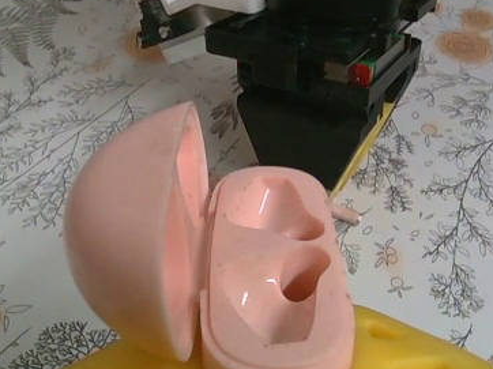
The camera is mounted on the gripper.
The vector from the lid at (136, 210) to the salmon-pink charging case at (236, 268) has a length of 21 mm.
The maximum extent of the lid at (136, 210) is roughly 31 mm.
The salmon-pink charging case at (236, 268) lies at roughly 77 mm from the camera.
